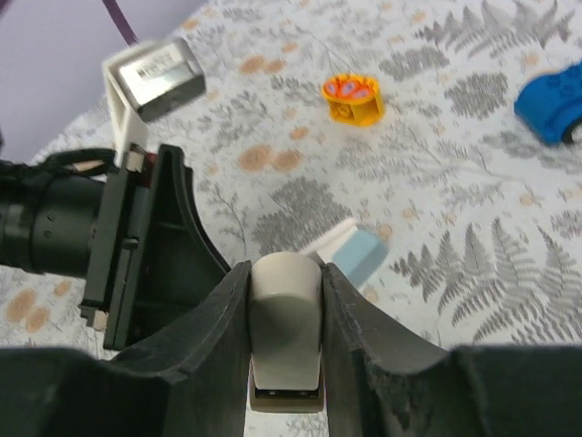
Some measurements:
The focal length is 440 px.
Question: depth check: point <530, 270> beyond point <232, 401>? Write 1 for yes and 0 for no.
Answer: 1

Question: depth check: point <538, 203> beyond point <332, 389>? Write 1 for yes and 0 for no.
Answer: 1

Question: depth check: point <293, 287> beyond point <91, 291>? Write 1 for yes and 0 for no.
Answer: 0

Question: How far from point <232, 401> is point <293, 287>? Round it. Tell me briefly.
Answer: About 0.04 meters apart.

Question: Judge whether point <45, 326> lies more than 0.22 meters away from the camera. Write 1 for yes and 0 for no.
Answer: 1

